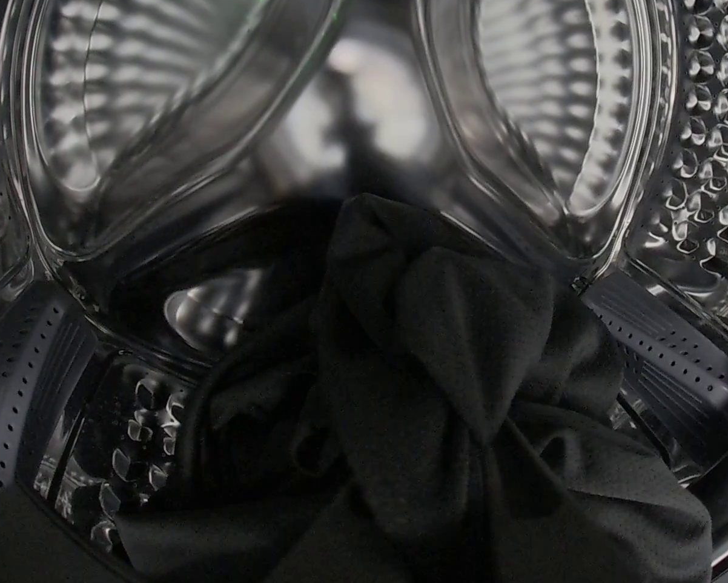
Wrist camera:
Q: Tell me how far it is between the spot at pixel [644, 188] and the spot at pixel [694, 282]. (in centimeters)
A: About 9.8 centimeters apart.
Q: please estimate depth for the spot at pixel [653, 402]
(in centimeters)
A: 16.4 centimeters.
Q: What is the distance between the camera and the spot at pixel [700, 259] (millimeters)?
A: Roughly 155 millimeters from the viewpoint.
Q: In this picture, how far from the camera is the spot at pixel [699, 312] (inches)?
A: Estimated at 6.1 inches.
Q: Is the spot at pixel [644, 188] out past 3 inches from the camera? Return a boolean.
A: True
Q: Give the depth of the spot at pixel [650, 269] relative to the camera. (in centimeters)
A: Roughly 20.1 centimeters.
